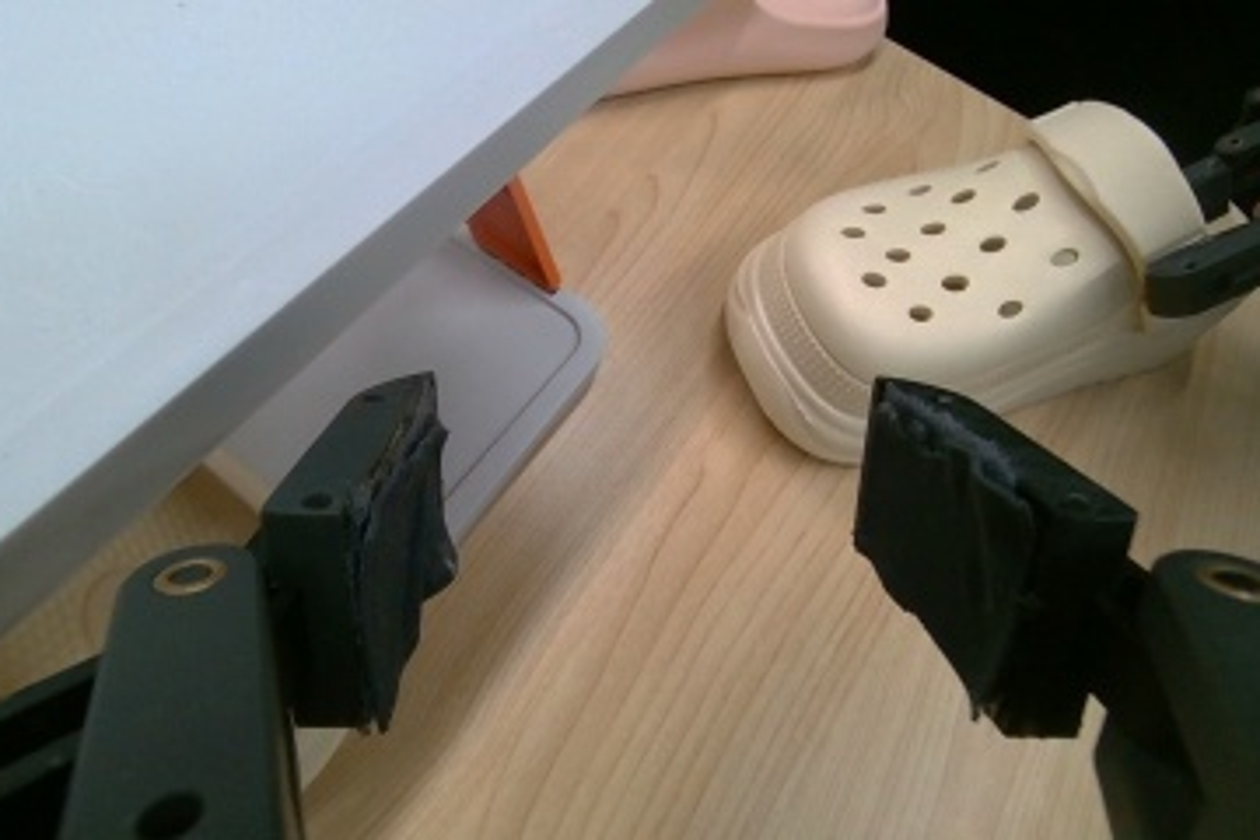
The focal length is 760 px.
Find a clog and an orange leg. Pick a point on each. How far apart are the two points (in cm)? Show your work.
Clog: pixel (960, 264), depth ≈ 26.6 cm
Orange leg: pixel (516, 236), depth ≈ 28.2 cm
Difference in the image plane ≈ 15.8 cm
Depth difference = 28.2 - 26.6 = 1.6 cm
Total distance = √(difference in the image plane² + depth difference²) = √(15.8² + 1.6²) = 15.9 cm
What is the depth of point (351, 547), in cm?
7.1
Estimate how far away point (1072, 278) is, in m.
0.26
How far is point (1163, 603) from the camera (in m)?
0.06
